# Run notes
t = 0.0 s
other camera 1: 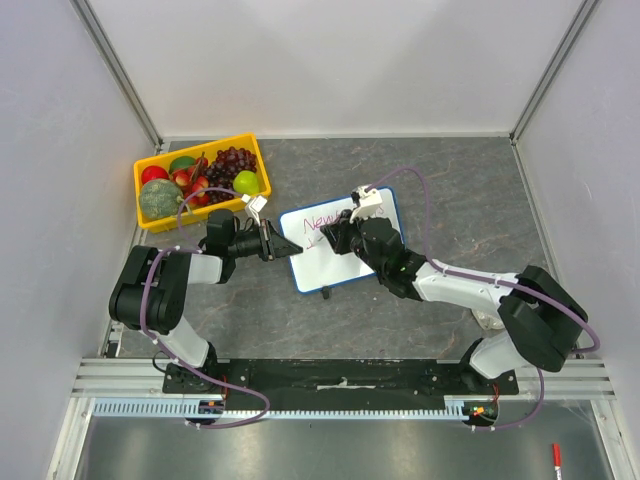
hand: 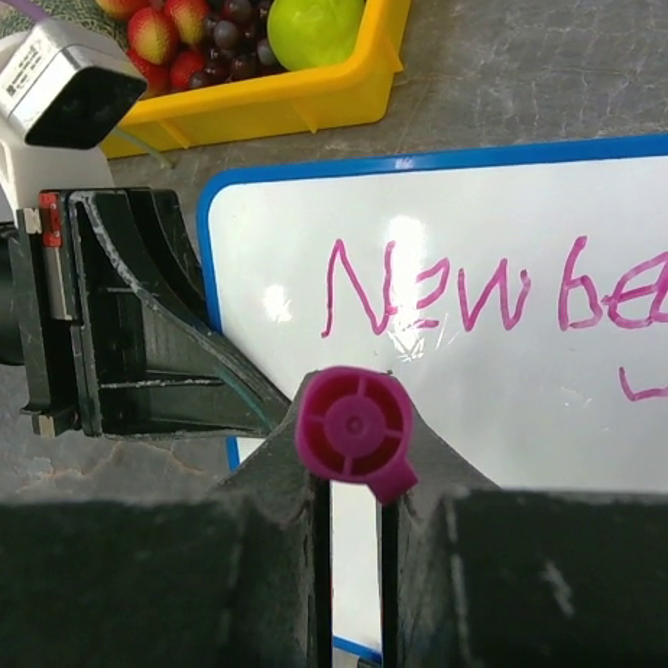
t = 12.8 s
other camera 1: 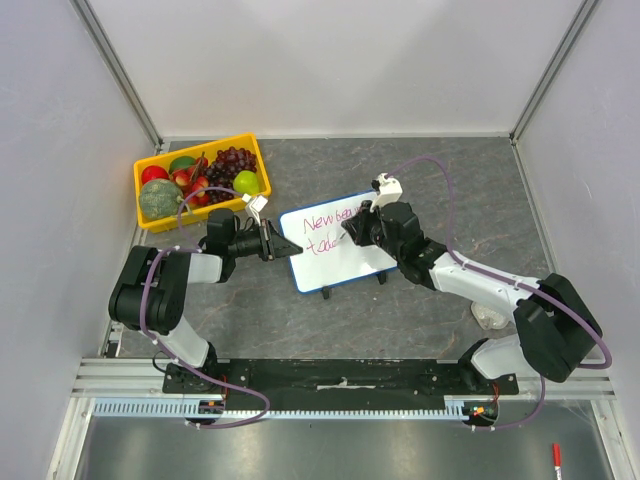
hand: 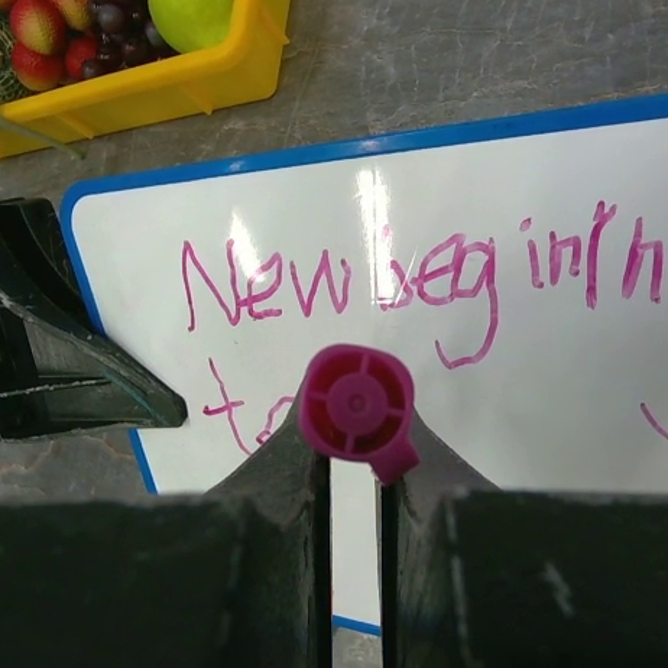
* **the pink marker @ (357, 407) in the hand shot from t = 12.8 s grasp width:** 1.7 cm
